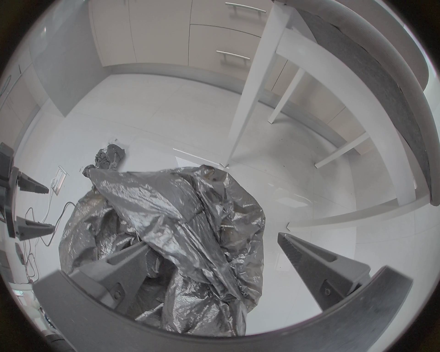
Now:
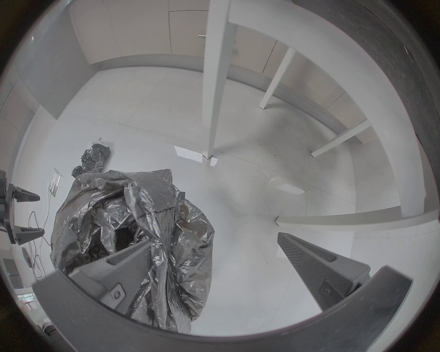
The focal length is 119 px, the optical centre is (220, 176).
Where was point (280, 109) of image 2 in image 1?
[286, 124]
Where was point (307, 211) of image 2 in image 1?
[314, 217]
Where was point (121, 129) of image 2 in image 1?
[137, 133]
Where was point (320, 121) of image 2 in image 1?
[321, 135]
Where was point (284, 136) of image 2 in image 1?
[291, 149]
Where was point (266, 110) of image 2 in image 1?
[274, 124]
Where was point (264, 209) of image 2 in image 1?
[276, 215]
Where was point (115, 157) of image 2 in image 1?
[130, 159]
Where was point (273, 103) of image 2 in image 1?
[280, 118]
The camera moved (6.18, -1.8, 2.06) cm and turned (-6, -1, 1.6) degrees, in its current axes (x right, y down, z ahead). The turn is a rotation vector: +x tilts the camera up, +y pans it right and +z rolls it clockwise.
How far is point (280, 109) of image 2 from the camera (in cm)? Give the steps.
Same point in image 1: (286, 124)
Lens distortion: too large to triangulate
Depth ≈ 51.6 cm
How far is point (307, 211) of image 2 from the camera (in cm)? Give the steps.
Same point in image 1: (314, 217)
Lens distortion: too large to triangulate
Depth ≈ 39.7 cm
